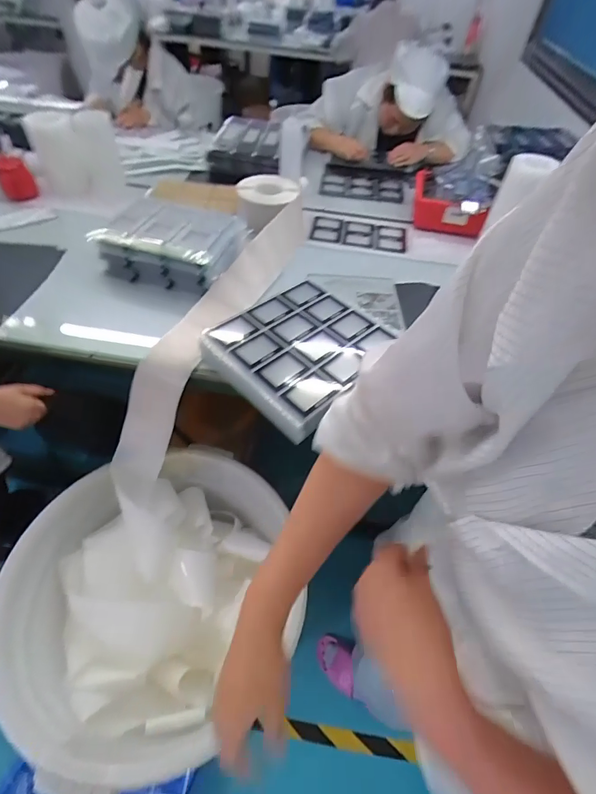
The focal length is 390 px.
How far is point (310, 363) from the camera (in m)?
0.730
